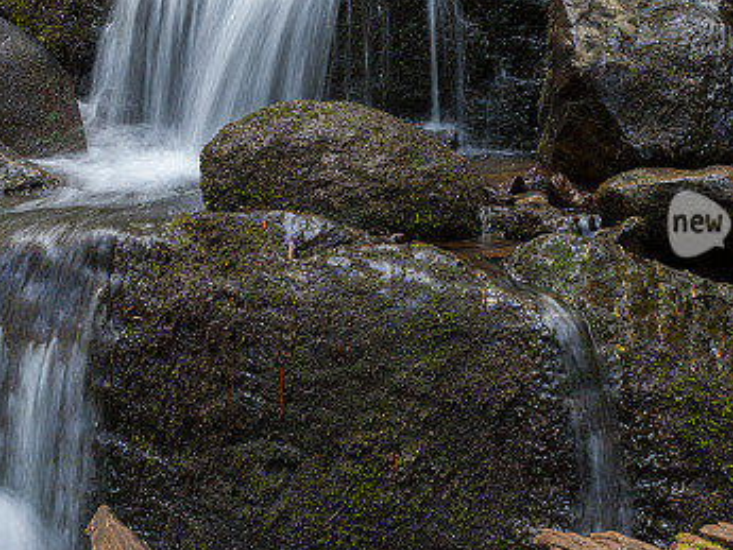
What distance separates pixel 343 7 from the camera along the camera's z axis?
6227mm

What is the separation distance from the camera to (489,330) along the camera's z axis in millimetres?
2992

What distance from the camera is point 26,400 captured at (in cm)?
316

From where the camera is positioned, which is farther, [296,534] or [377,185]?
[377,185]

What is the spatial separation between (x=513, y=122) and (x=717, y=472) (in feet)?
12.0

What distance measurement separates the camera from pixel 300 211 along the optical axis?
3.67 meters

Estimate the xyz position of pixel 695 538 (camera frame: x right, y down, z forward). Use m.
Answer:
(0.81, 0.65, 2.29)

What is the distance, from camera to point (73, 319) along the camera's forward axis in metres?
3.18

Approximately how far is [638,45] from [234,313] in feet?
9.87

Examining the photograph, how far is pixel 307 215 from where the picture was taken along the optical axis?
3326 millimetres

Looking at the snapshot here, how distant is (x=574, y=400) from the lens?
9.87 ft

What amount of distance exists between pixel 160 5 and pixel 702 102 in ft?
13.1

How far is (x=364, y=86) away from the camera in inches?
247

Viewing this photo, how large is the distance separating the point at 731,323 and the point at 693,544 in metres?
1.44

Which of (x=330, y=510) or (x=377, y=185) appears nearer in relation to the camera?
(x=330, y=510)

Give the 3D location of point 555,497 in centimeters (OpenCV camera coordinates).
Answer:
(60, 72, 293)

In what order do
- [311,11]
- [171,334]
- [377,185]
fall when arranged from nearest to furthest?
[171,334], [377,185], [311,11]

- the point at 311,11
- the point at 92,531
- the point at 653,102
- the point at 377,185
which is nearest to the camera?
the point at 92,531

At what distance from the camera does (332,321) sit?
2.97 meters

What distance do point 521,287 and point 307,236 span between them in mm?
808

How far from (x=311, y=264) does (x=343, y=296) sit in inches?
6.9

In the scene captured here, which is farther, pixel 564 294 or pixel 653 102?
pixel 653 102

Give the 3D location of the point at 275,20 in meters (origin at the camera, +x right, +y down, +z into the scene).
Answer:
(-0.68, -1.89, 6.29)
